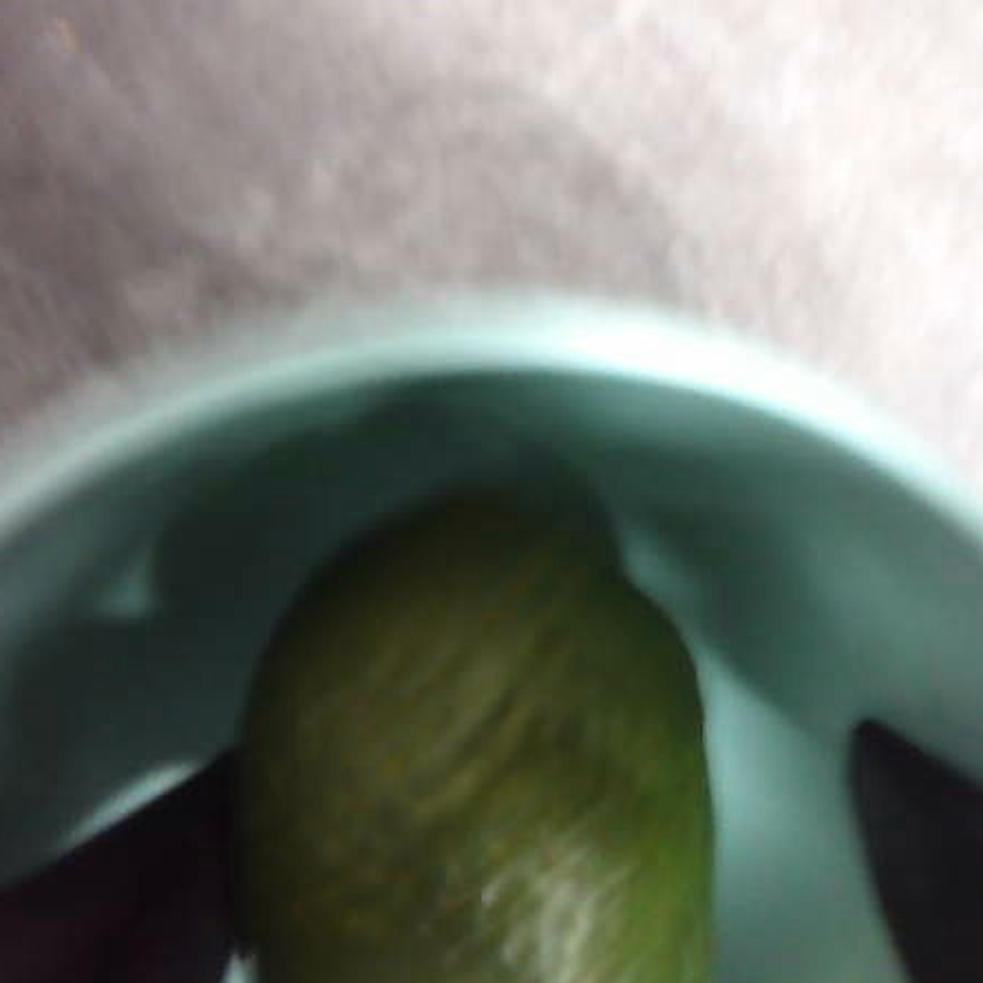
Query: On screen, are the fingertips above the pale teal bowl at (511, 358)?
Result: nope
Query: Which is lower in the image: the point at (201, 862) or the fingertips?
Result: the point at (201, 862)
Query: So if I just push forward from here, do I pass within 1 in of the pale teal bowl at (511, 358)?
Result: nope
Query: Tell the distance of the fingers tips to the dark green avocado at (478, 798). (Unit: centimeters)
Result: 4.1 cm
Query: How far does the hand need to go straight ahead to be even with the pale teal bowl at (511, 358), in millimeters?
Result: 16 mm
